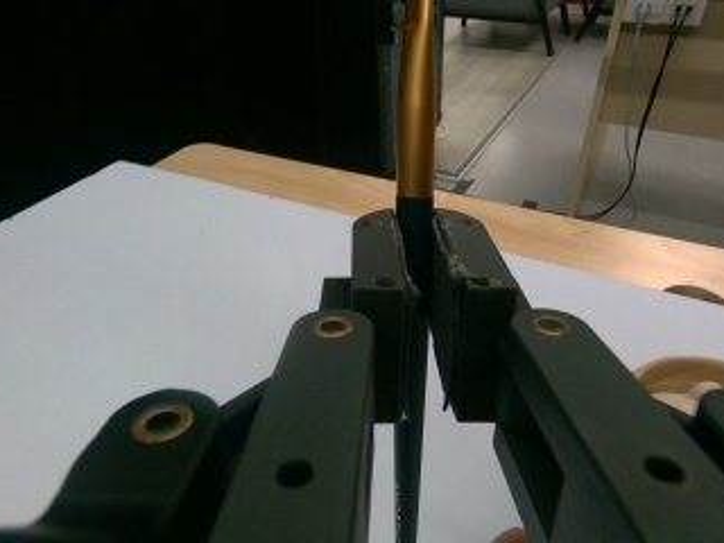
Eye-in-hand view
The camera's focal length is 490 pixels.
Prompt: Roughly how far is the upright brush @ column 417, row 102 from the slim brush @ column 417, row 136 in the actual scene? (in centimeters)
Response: Around 0.7 cm, point to point.

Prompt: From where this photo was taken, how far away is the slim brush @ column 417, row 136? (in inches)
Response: I'd say 4.0 in.

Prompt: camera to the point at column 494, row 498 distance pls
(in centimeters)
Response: 22.3 cm.

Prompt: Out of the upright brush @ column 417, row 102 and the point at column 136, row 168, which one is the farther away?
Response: The point at column 136, row 168 is the farther one.

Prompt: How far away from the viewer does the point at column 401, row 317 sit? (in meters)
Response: Somewhere near 0.081 m.

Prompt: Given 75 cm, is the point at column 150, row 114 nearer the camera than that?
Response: No.

